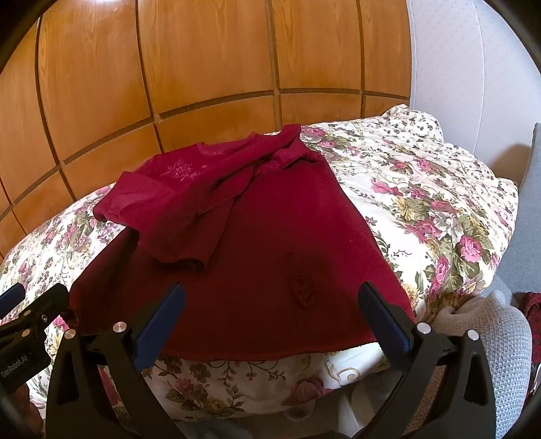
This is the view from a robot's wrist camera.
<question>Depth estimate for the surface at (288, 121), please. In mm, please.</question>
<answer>Depth: 665 mm.</answer>
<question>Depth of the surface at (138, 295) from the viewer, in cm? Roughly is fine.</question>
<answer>The depth is 20 cm.</answer>
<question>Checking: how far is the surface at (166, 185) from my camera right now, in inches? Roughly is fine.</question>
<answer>The surface at (166, 185) sits about 15 in away.</answer>
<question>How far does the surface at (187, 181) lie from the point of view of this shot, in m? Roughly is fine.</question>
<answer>Maybe 0.38 m.</answer>
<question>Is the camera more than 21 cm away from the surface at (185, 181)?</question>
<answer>Yep.</answer>
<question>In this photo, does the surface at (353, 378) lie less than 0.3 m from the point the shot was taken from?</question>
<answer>Yep.</answer>
